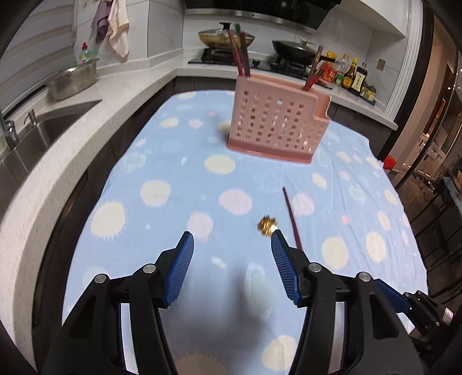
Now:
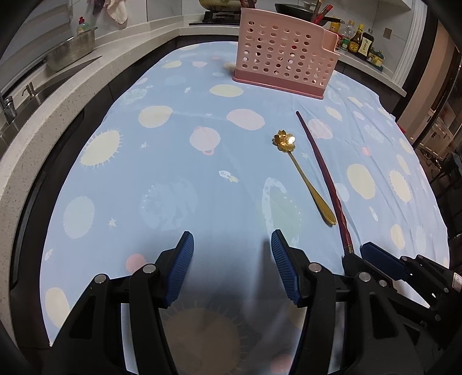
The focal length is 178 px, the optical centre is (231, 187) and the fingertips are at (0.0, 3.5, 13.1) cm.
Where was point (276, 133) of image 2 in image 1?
[261, 219]
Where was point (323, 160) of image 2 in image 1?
[300, 240]
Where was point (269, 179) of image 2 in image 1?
[252, 264]
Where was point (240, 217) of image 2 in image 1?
[227, 294]
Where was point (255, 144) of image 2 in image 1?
[242, 231]
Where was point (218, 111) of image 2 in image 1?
[211, 193]
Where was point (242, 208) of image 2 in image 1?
[229, 288]
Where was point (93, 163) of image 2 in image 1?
[104, 235]
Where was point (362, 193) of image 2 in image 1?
[334, 264]
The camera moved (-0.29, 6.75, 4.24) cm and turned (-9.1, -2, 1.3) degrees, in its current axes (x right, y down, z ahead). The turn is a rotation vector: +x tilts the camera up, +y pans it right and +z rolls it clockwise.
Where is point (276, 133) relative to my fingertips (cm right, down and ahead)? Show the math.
Match in image 1: (261, 219)
Lens distortion: small
Corrected for the turn = (261, 219) rotated by (9.1, 2, -1.3) degrees = (267, 190)
Shift in y = 190 − 133 = 57 px
Pixels from centre = 190 − 187 = 3 px
Depth = (focal length × move down − pixels from centre × move ahead) ÷ shift = (178 × 6.75 − 3 × 4.24) ÷ 57 = (1201.5 − 12.72) ÷ 57 = 1188.78 ÷ 57 = 20.9 cm
Right of the camera ≈ 5.6 cm
Down from the camera ≈ -6.7 cm
Offset = (right, down, depth) − fingertips = (5.6, -6.7, 20.9) − (0.0, 3.5, 13.1) = (5.6, -10.2, 7.8) cm
Between the fingers? no
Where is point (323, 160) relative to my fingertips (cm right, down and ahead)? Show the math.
Match in image 1: (300, 240)
Lens distortion: too large to triangulate
Estimated depth ≈ 19.2 cm
Right of the camera ≈ 11.0 cm
Down from the camera ≈ -3.3 cm
Offset = (right, down, depth) − fingertips = (11.0, -3.3, 19.2) − (0.0, 3.5, 13.1) = (11.0, -6.8, 6.1) cm
Between the fingers? no
